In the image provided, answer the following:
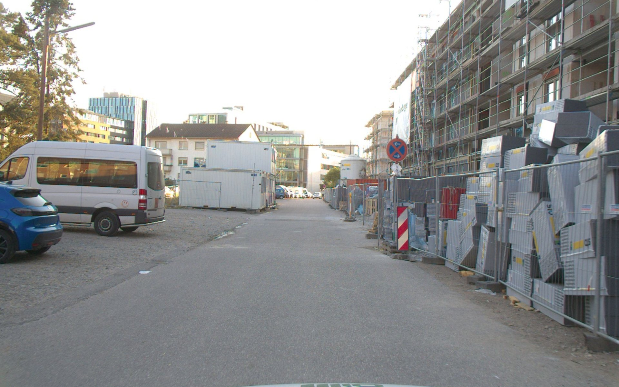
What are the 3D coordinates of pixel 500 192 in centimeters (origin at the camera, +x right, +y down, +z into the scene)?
(324, 4, 910)

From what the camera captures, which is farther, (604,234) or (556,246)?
(556,246)

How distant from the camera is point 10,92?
39.1m

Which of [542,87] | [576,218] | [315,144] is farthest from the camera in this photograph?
[315,144]

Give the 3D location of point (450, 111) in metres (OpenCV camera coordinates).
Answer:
(8.89, -4.89, 34.00)

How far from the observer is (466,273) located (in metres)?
10.4

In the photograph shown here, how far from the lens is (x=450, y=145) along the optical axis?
1393 inches

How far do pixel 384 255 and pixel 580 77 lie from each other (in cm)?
1249

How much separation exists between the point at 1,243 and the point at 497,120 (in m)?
25.9

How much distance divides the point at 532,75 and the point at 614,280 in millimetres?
19597

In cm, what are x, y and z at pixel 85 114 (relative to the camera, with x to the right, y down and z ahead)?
(-2219, -702, 5036)

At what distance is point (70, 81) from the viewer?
156 ft

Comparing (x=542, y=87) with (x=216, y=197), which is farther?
(x=216, y=197)

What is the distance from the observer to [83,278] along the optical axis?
29.3 ft

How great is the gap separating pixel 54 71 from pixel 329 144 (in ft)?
90.5

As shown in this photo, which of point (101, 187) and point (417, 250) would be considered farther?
point (101, 187)

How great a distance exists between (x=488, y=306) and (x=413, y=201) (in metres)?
8.97

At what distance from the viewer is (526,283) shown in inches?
304

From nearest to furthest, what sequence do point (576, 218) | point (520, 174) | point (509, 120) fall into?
point (576, 218)
point (520, 174)
point (509, 120)

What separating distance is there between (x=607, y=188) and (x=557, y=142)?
157 inches

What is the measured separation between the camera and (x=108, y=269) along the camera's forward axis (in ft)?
32.6

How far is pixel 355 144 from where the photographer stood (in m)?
57.0

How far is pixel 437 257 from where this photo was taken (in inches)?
479
